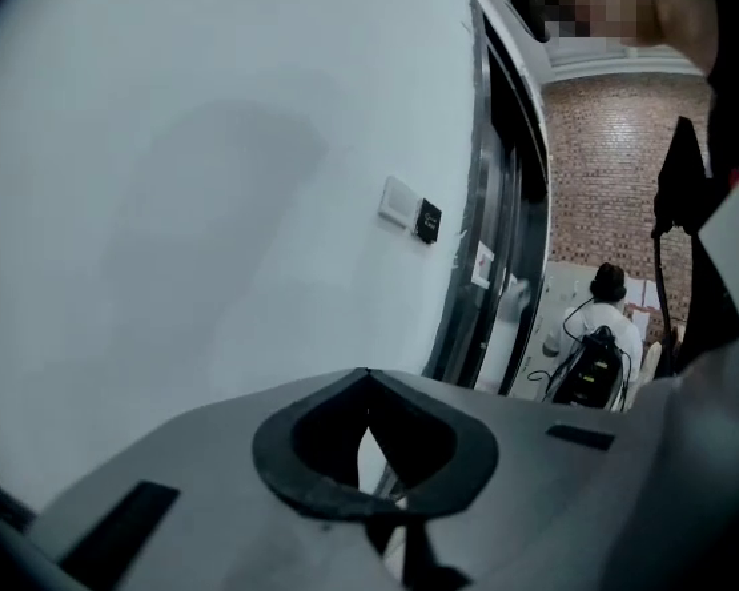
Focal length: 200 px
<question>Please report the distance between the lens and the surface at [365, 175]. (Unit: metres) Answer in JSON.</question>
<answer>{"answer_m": 0.293}</answer>
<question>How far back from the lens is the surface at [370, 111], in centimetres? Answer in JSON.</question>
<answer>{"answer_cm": 26.6}</answer>
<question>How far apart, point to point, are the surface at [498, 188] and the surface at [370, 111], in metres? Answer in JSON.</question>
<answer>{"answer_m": 1.119}</answer>
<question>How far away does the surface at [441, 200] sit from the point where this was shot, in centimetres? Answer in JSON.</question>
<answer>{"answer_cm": 42.9}</answer>
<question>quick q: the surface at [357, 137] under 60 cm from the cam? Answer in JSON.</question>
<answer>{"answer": true}</answer>
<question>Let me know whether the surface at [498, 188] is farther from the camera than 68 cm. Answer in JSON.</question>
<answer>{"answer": true}</answer>
